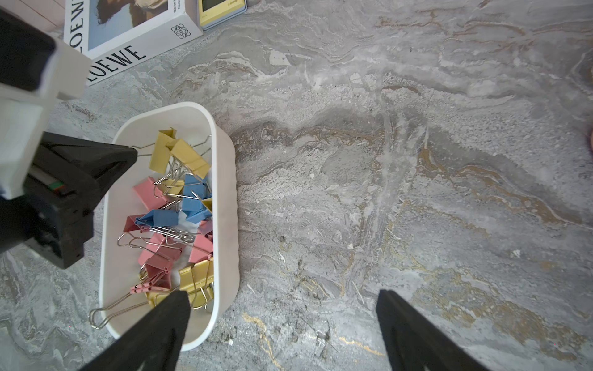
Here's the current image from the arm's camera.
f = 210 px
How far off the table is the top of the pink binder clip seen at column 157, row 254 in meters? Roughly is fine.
0.05
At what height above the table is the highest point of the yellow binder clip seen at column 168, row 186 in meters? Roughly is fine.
0.02
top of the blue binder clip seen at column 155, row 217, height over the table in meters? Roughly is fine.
0.05
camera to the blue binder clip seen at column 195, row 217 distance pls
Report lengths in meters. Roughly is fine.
0.28
